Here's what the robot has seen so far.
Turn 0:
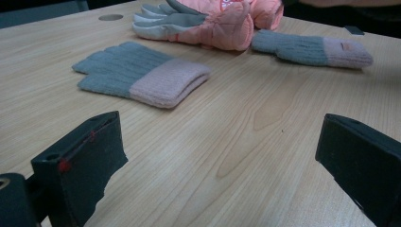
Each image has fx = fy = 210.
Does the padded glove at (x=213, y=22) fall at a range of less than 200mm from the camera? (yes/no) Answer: no
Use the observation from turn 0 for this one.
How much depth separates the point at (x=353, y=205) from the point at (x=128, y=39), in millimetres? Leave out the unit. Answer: 206
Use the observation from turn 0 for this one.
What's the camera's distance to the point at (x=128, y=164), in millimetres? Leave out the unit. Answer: 151
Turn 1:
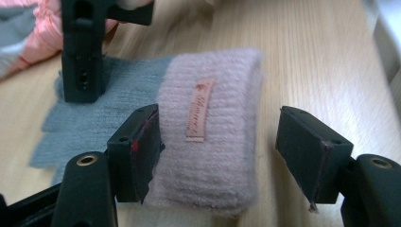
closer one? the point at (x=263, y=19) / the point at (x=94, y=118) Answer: point at (x=94, y=118)
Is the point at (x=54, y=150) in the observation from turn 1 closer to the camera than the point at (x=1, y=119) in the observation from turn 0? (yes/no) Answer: yes
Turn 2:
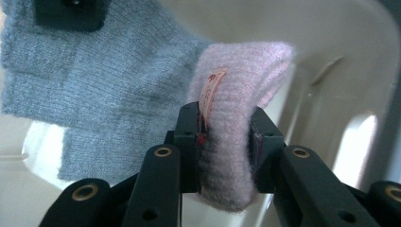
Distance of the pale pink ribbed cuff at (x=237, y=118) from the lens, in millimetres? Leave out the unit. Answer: 85
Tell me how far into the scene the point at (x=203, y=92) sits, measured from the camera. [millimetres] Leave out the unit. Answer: 100
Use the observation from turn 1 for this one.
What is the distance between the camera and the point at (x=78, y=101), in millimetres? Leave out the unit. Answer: 146
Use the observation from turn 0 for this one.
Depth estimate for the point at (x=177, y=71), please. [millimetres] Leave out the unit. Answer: 227
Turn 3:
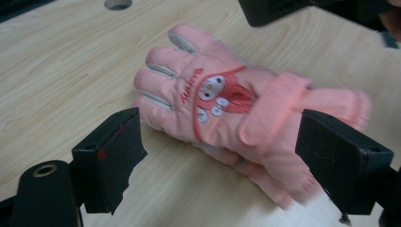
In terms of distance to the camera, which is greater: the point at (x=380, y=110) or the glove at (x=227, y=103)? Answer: point at (x=380, y=110)
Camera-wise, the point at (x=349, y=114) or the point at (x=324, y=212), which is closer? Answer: point at (x=349, y=114)
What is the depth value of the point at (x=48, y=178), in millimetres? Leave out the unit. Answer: 60
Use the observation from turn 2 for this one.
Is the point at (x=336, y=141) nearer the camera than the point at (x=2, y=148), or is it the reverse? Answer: point at (x=336, y=141)
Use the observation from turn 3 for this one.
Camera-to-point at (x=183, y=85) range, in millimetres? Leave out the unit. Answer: 186
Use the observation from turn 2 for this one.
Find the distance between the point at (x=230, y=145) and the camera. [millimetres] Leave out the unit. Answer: 82
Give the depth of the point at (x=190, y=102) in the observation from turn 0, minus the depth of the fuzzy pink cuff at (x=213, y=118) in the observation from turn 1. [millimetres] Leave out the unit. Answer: 110
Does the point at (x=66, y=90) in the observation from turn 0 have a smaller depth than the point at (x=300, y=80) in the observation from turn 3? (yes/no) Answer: no
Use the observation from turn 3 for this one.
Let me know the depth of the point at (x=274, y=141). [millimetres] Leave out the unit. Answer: 161
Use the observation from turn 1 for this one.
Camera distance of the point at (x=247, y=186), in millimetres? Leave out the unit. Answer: 87
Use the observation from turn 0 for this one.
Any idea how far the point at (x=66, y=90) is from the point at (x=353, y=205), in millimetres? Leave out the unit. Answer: 274
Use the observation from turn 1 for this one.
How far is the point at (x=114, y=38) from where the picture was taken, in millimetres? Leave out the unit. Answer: 209
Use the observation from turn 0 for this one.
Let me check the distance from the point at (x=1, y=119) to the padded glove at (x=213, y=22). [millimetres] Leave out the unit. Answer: 262
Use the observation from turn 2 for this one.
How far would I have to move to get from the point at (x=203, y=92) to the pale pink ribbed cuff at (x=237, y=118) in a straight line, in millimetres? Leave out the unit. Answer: 23
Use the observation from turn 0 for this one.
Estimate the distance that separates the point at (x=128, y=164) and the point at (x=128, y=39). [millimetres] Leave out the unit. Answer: 254
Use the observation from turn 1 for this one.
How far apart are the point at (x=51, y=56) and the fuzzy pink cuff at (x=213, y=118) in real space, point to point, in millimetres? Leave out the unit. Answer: 224
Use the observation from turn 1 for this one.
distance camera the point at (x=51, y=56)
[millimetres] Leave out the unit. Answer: 226
